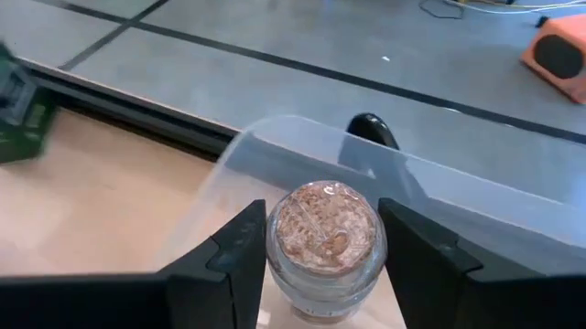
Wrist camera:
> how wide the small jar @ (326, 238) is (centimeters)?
3.8cm
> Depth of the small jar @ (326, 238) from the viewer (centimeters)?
8.4cm
